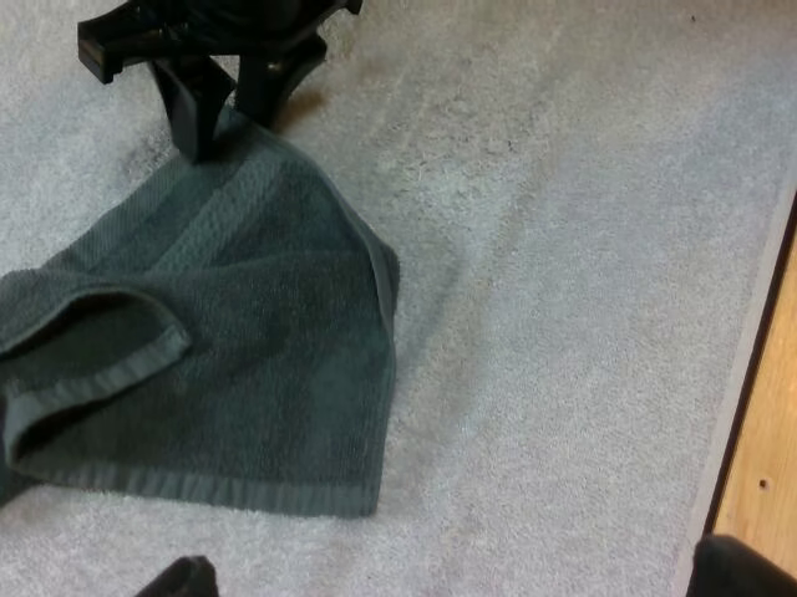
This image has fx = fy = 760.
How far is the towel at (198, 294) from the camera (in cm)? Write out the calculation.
Real span: about 15.0 cm
Endpoints: (190, 500), (203, 166)
Span in pixels = sqrt((203 - 190)^2 + (500 - 166)^2) = 334 px
Distance from the camera = focal length * real span / span in pixels = 760 * 15.0 / 334 = 34.1 cm
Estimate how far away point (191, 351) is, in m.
0.316
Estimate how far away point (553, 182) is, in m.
0.360
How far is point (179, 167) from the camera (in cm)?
35.2
